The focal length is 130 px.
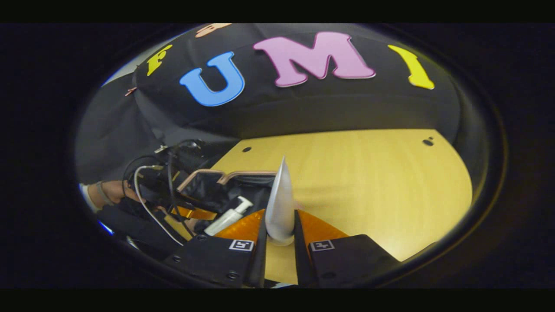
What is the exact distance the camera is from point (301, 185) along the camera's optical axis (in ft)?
1.379

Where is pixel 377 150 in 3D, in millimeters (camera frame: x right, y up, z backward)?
(387, 72, -386)

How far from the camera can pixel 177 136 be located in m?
0.554

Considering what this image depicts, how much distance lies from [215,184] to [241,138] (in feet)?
1.351

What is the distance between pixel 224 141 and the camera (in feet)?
2.317

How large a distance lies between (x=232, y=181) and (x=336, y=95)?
0.557 meters

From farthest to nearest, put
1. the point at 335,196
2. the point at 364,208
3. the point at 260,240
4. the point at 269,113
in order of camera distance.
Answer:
the point at 269,113 > the point at 335,196 > the point at 364,208 > the point at 260,240

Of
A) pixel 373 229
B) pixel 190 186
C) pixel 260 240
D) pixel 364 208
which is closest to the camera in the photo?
pixel 260 240

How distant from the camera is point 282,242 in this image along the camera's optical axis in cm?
10.6

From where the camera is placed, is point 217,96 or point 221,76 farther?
point 217,96

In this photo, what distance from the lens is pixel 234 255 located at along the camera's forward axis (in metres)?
0.054

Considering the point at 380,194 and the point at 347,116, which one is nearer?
the point at 380,194

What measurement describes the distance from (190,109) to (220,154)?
0.382 m

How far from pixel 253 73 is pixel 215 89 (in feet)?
0.641

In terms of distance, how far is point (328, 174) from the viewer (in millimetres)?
413

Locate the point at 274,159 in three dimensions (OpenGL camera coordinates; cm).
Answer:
(-1.6, 3.4, -58.0)

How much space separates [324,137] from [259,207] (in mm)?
432

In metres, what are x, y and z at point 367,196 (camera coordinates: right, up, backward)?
(0.251, -0.096, -0.291)

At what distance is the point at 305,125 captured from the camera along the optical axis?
59.3 cm

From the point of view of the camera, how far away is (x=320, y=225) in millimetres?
104

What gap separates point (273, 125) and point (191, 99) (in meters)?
0.466

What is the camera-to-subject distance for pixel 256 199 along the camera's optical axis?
0.389m

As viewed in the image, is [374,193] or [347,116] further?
[347,116]
